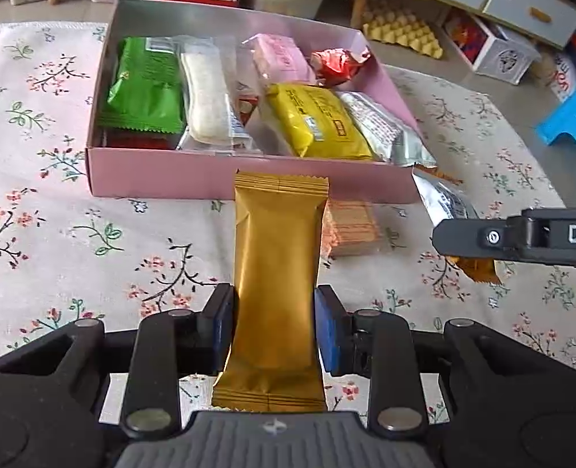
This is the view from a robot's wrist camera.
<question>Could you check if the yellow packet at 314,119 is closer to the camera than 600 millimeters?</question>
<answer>Yes.</answer>
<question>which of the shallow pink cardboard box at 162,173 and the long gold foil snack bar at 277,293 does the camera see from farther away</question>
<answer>shallow pink cardboard box</answer>
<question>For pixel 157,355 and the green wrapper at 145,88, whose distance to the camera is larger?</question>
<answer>green wrapper at 145,88</answer>
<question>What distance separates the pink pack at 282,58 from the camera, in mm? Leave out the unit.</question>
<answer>328</answer>
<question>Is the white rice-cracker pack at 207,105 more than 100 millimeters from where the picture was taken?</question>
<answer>Yes.</answer>
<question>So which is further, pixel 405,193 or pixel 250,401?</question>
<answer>pixel 405,193</answer>
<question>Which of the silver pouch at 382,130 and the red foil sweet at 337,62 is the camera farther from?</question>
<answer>red foil sweet</answer>
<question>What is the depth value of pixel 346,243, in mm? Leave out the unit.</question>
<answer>268</answer>
